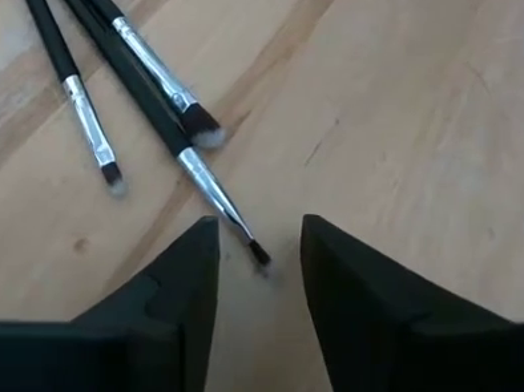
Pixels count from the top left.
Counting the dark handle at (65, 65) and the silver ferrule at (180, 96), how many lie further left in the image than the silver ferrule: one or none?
one
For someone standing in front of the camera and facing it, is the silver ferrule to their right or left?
right
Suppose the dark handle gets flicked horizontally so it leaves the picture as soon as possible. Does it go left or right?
left
